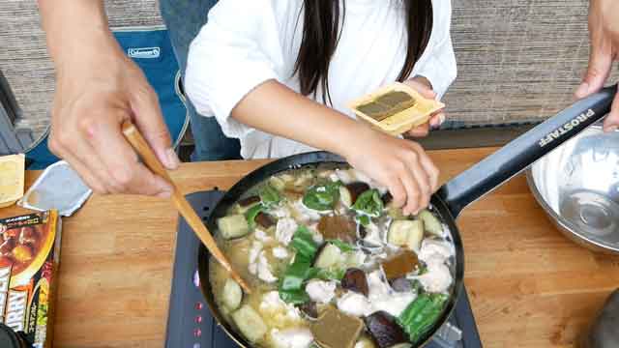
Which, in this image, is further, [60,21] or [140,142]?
[60,21]

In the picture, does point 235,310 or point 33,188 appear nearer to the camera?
point 235,310

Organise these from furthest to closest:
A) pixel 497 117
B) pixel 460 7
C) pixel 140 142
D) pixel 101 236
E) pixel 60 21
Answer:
pixel 497 117 → pixel 460 7 → pixel 101 236 → pixel 60 21 → pixel 140 142

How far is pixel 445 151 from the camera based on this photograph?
1.13 meters

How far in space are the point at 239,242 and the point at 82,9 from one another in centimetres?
41

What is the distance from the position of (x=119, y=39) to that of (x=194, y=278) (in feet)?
4.33

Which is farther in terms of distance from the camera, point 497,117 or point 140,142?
point 497,117

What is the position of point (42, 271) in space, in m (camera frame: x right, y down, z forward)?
(-0.45, 0.16, 0.86)

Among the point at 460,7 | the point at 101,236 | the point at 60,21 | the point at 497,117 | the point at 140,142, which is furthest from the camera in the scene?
the point at 497,117

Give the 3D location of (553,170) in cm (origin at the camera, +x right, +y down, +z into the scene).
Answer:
(51, -1, 106)

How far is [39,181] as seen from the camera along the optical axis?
104cm

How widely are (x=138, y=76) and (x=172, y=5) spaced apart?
0.62m

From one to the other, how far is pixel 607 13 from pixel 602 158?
1.02 ft

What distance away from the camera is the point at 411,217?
0.84 meters

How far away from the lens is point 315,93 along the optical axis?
1.15 metres

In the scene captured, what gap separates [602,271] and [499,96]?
135cm

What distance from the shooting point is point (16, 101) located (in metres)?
2.07

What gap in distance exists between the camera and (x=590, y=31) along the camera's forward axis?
3.31 ft

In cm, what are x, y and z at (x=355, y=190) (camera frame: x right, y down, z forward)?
(8, 3, 87)

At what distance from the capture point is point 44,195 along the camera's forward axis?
102cm

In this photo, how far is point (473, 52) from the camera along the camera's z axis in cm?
196

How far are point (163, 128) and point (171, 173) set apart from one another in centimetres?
45

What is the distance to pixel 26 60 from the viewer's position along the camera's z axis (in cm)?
193
